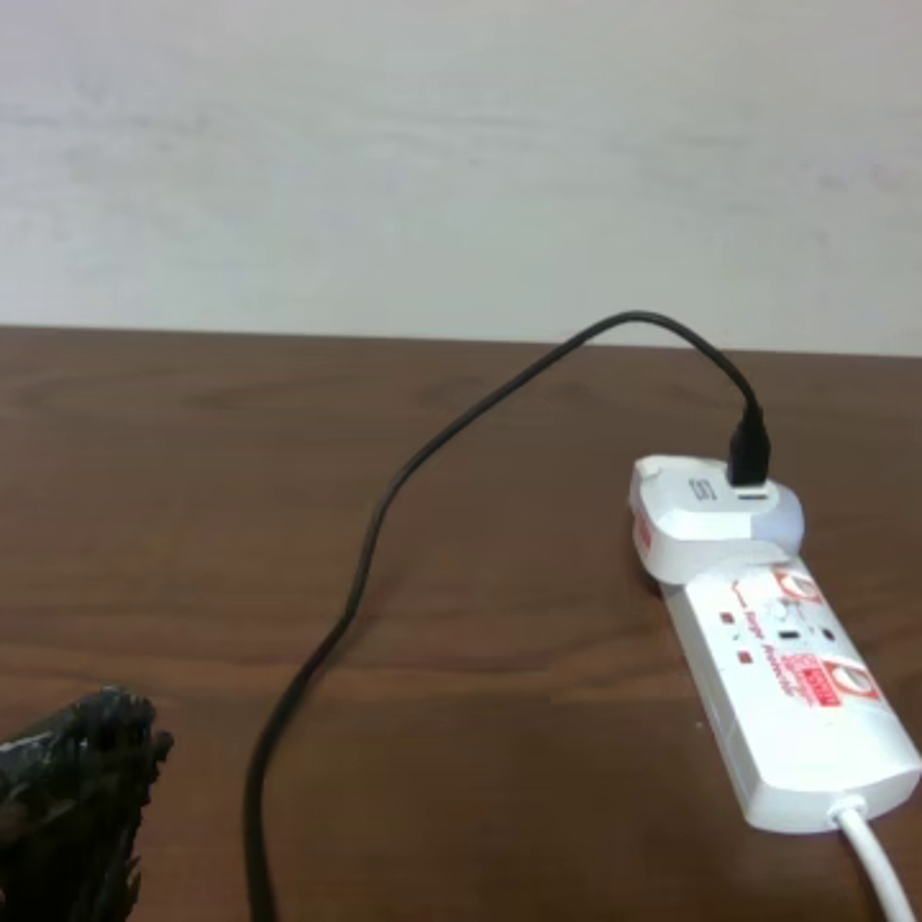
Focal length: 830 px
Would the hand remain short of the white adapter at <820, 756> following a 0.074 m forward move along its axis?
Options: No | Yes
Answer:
Yes
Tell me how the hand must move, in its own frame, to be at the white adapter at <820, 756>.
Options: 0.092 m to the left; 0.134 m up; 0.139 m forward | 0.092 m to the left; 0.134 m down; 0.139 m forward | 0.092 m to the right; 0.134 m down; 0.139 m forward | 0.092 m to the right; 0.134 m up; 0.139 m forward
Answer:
0.092 m to the right; 0.134 m down; 0.139 m forward
